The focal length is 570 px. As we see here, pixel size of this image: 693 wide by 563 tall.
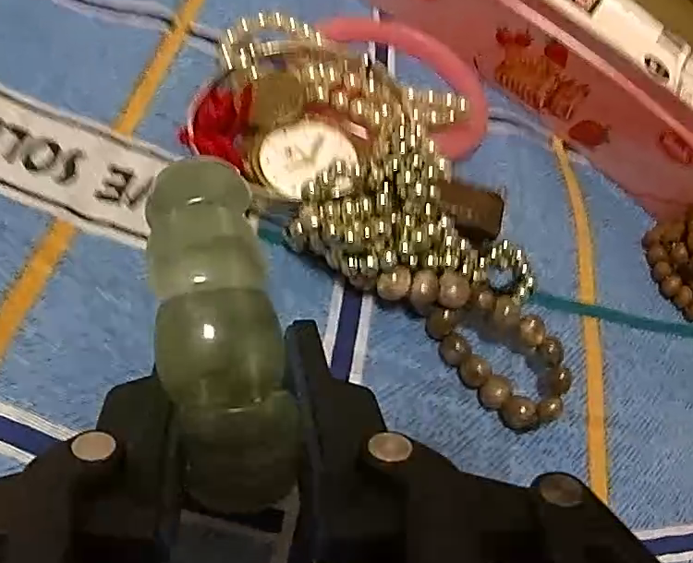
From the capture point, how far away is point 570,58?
0.633 feet

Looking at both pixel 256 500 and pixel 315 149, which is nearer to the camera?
pixel 256 500

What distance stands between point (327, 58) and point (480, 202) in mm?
68

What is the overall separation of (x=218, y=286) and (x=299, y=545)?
0.191 feet

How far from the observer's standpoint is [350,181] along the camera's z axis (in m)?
0.15

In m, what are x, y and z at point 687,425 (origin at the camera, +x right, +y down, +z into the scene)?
(0.112, 0.050, 0.157)

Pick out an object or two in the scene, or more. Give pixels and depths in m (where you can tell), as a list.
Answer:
- pink bangle (452, 74)
- pale green bead bracelet (212, 286)
- open pink tin (553, 55): 0.196 m
- grey bead bracelet (507, 360)

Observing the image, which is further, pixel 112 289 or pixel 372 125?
pixel 372 125

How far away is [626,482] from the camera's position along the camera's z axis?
0.14 metres

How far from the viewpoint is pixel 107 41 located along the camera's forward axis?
0.17 m

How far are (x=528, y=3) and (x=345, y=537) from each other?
0.19 meters

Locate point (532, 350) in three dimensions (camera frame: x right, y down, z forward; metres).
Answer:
(0.053, 0.020, 0.155)

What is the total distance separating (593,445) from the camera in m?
0.15

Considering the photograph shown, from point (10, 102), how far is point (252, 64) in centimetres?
7.9

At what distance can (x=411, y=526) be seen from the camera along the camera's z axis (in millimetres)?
67

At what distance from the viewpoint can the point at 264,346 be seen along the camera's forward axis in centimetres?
9.0

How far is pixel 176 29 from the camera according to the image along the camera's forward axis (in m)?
0.18

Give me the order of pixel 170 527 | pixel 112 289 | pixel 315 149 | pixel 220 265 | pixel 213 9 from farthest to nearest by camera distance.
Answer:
pixel 213 9 > pixel 315 149 > pixel 112 289 > pixel 220 265 > pixel 170 527
